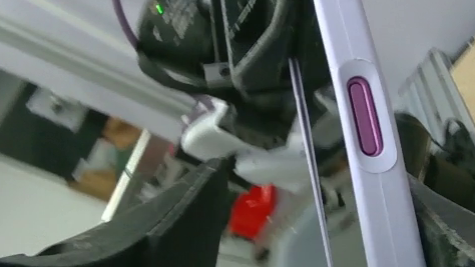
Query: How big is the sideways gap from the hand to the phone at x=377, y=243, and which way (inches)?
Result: 0.7 in right
